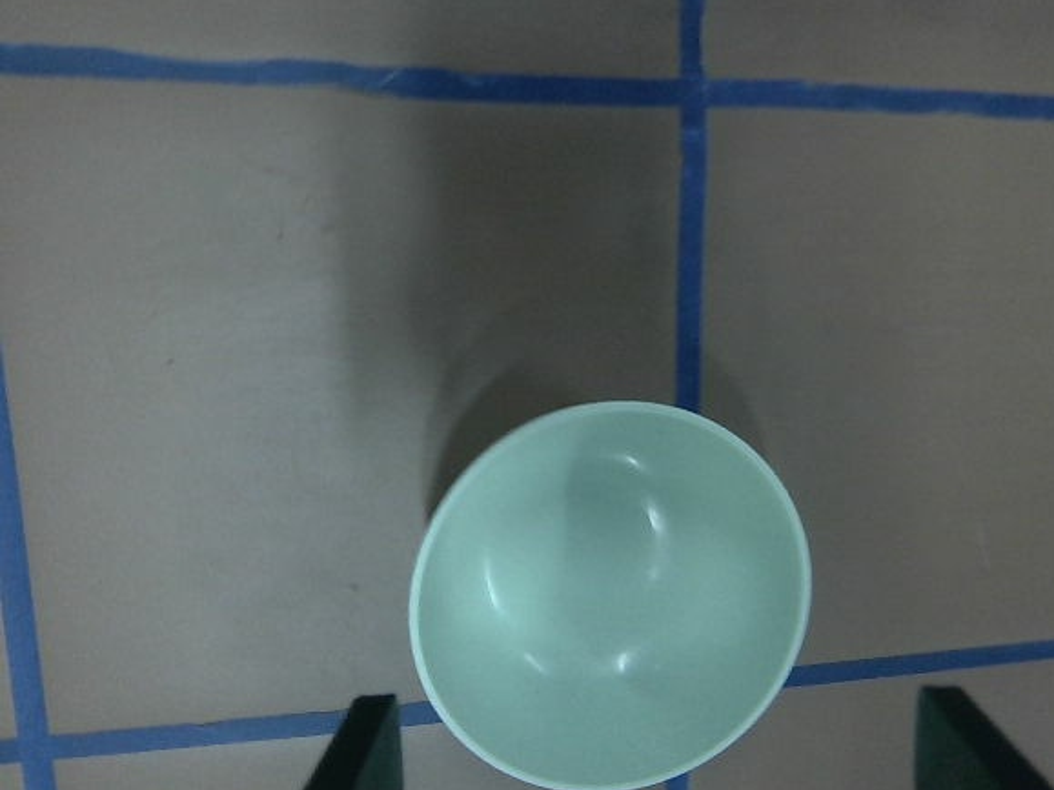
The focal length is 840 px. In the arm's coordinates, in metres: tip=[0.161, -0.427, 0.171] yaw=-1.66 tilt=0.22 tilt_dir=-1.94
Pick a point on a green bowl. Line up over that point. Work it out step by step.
Green bowl: at (608, 601)
Where the gripper would land: (536, 493)
Gap right in the picture ≈ 0.027 m
Gap up in the picture ≈ -0.047 m
Picture right, in the arm's axes = (cos(yaw), sin(yaw)) = (cos(-1.66), sin(-1.66)) = (-0.089, -0.996)
Picture up, in the arm's axes = (-sin(yaw), cos(yaw)) = (0.996, -0.089)
Move = gap right * picture right + gap up * picture up = 0.027 * (-0.089, -0.996) + (-0.047) * (0.996, -0.089) = (-0.049, -0.023) m
New position = tip + move = (0.161, -0.427) + (-0.049, -0.023) = (0.112, -0.450) m
Length of the move = sqrt((-0.049)^2 + (-0.023)^2) = 0.054 m
Lined up to begin with (within 0.02 m)? 0.054 >= 0.02, so no
